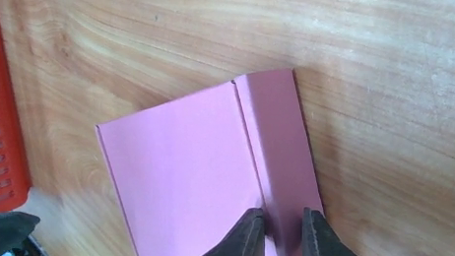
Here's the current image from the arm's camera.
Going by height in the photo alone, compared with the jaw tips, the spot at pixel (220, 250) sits lower.
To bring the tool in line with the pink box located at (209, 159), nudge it left.
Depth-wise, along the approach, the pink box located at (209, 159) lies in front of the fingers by 2 centimetres.
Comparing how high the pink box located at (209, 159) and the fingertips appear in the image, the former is higher.
